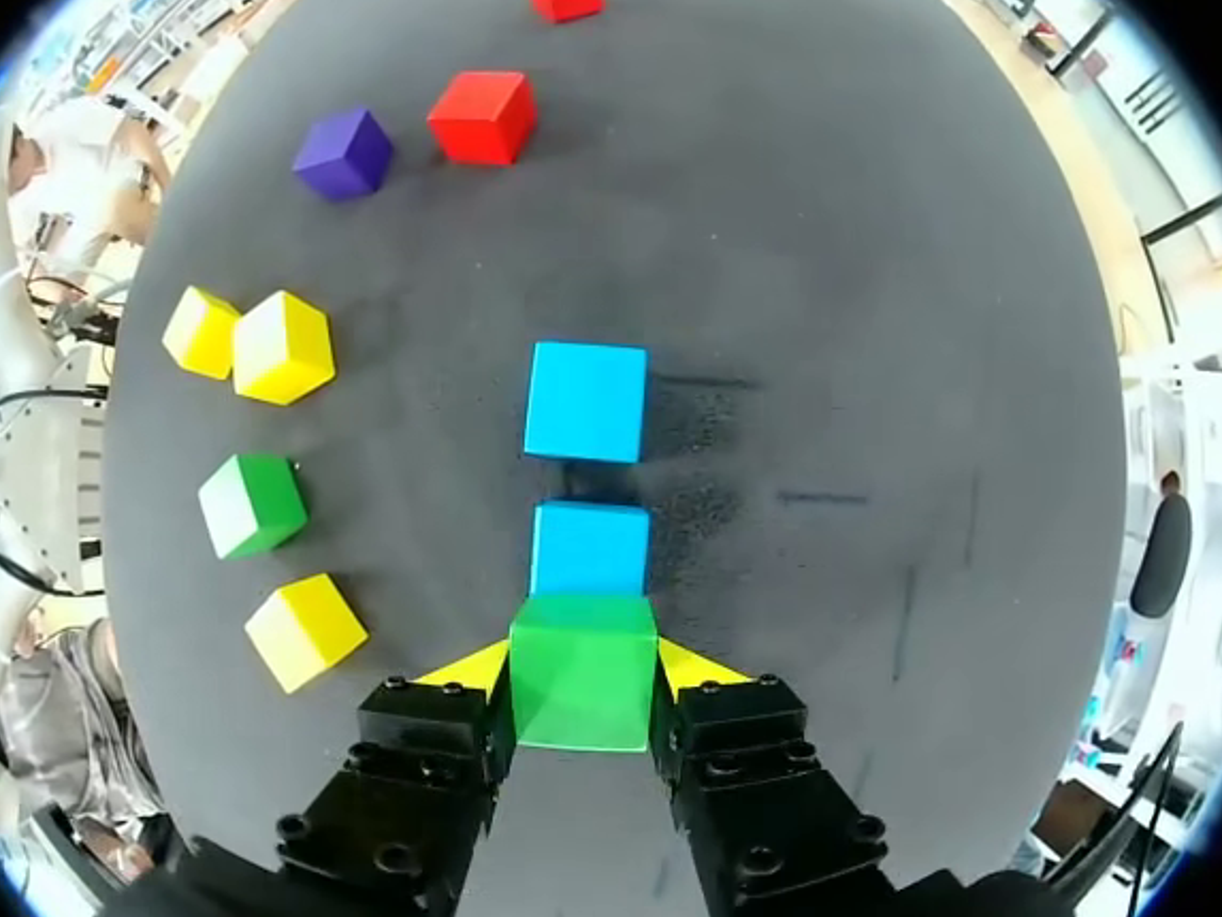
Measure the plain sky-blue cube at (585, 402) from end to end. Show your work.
Actual size ~ 3.0 cm
Opposite edges: (581, 459), (591, 345)
Size in pixels = sqrt((591 - 581)**2 + (459 - 345)**2) = 114 px
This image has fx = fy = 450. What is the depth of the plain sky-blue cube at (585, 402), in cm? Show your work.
Depth = focal length * actual size / size in pixels = 450 * 3.0 / 114 = 11.8 cm
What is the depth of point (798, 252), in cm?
13.8
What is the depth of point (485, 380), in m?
0.14
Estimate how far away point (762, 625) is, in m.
0.14
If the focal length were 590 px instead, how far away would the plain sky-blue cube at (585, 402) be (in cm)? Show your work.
Depth = focal length * actual size / size in pixels = 590 * 3.0 / 114 = 15.5 cm
